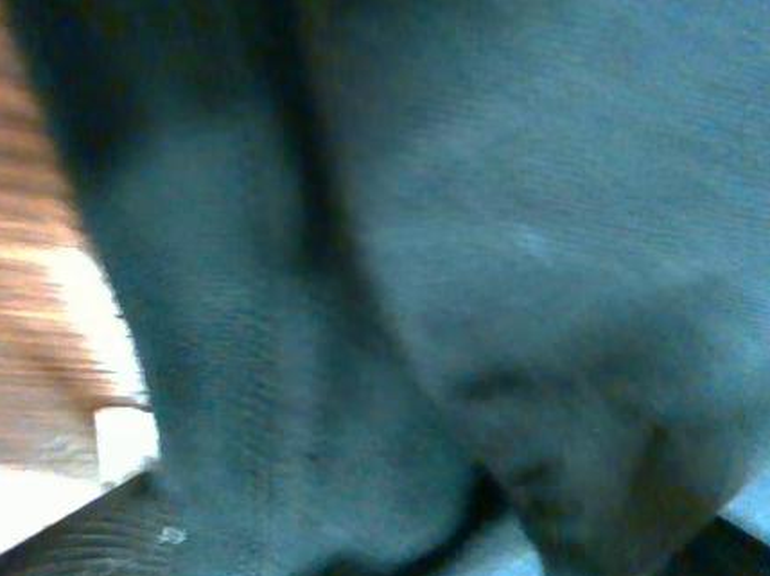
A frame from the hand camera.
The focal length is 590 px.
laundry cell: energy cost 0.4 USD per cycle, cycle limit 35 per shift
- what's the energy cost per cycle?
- 0.4 USD per cycle
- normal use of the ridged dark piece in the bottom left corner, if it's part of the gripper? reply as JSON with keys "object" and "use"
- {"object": "gripper finger", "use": "gripping and holding objects"}
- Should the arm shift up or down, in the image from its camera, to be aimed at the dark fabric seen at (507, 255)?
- up
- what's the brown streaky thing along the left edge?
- It looks like a wood-grain surface, probably a tabletop or floor.
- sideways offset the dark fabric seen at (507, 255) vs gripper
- right 0.6 inches
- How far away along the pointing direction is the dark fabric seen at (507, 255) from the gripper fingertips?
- 0.3 inches
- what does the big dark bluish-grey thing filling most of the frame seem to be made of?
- It seems to be made of woven or knitted cloth.
